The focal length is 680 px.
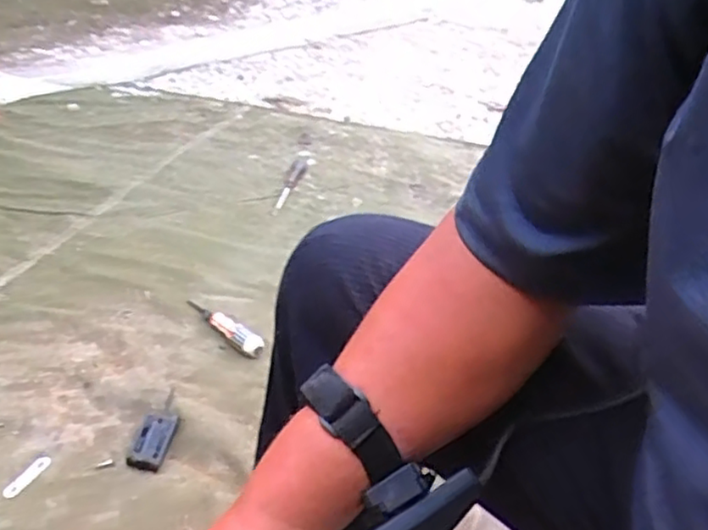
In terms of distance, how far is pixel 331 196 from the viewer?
4.924ft

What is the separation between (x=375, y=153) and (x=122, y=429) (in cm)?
95.0

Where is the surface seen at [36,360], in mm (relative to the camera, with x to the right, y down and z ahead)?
(-489, 147, 1024)

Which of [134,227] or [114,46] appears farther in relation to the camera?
[114,46]

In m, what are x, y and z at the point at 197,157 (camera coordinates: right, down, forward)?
(-0.373, -0.259, 1.610)

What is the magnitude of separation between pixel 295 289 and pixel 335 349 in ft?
0.190

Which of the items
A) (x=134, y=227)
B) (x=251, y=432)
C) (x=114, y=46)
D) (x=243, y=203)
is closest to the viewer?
(x=251, y=432)

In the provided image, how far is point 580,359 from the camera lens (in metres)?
0.410

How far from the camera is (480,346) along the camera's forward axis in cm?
37.0

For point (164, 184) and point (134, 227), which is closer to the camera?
point (134, 227)

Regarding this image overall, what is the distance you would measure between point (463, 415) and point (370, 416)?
5.2 centimetres

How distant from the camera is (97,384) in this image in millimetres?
983

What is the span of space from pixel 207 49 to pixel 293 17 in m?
0.453

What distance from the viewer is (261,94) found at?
196.1 cm

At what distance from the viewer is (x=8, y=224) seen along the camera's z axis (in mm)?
1340

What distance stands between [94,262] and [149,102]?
31.49 inches

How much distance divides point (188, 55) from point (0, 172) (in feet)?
2.852

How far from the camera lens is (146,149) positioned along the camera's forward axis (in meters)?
1.619

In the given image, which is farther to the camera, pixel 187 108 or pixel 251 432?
pixel 187 108

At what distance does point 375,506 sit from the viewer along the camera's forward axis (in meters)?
0.354

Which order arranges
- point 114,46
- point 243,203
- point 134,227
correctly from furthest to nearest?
1. point 114,46
2. point 243,203
3. point 134,227

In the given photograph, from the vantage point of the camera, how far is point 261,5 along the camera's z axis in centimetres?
259.4

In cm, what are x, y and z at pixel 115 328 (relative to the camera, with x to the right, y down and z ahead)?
(-38.8, 10.4, 109.0)
